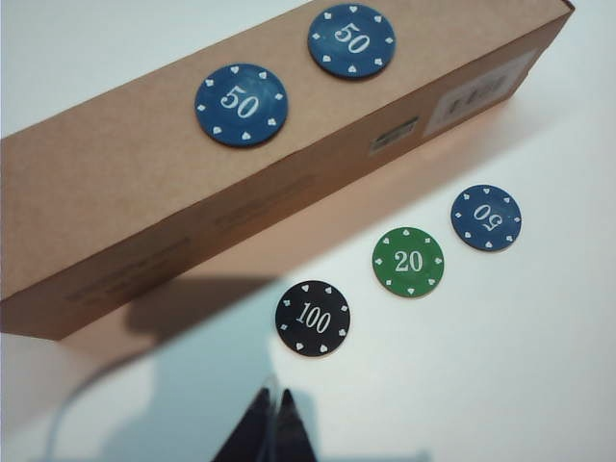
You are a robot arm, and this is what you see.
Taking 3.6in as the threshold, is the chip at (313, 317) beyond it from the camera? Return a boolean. True
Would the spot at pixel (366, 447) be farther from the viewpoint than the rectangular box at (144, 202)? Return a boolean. True
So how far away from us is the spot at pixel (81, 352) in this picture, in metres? 0.218m.
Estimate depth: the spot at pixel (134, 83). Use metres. 0.187m.
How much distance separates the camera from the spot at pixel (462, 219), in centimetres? 24.5cm.
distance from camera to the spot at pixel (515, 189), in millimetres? 254mm.
